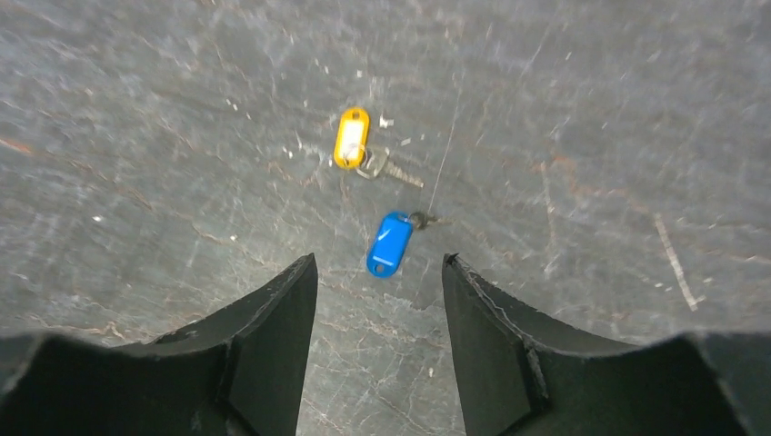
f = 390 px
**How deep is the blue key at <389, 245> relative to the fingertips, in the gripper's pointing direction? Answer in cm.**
about 7.9 centimeters

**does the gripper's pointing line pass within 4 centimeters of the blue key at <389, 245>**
no

